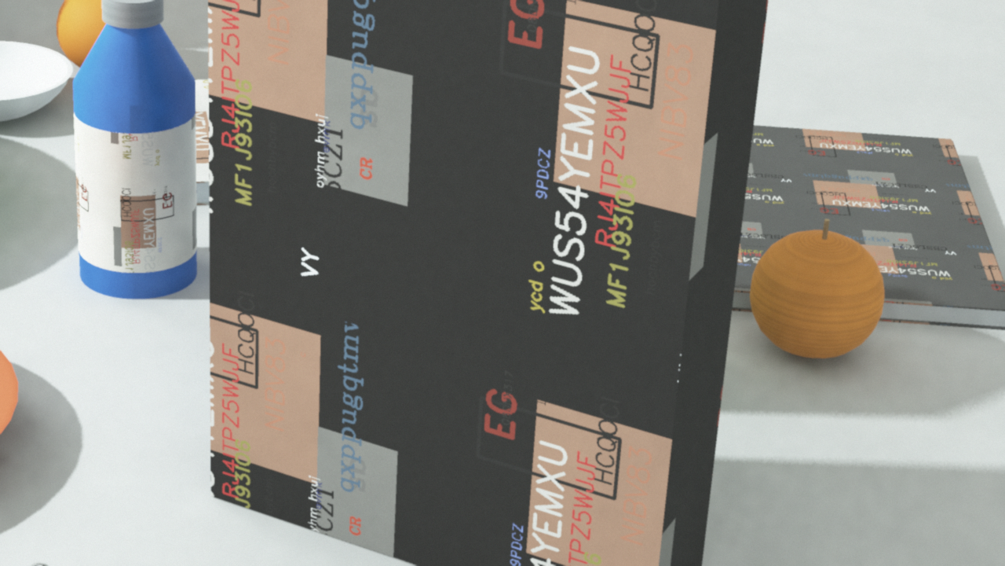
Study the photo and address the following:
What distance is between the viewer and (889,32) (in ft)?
4.98

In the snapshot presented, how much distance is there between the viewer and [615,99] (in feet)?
2.51

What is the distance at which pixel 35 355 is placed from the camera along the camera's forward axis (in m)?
1.03

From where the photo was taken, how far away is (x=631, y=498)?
82.8 centimetres

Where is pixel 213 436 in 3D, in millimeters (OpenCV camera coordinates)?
(-123, 65, 915)

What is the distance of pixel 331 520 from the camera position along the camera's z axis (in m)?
0.90

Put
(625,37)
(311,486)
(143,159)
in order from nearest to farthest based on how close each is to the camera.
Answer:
(625,37), (311,486), (143,159)

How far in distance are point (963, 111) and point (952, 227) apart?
21.4 centimetres

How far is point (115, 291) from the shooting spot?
1089mm

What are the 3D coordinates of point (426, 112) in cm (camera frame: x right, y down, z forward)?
(-2.8, -6.4, 80.2)

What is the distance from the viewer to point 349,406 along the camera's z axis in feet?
2.87

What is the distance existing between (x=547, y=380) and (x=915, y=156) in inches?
20.81

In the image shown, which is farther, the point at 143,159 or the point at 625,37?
the point at 143,159

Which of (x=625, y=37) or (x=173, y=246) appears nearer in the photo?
(x=625, y=37)

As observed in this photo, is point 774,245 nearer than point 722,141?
No

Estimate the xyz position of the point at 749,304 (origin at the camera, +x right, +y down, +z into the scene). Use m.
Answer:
(0.129, 0.011, 1.117)

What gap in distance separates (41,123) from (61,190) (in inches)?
3.87

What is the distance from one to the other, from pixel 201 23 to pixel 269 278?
623mm

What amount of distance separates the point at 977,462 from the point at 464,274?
30.2 centimetres

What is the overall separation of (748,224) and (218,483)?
1.266 ft

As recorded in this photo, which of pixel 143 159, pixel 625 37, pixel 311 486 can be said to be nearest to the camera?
pixel 625 37

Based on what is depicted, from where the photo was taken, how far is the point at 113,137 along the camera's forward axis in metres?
1.05

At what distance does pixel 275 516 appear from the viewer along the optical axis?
91.6 cm
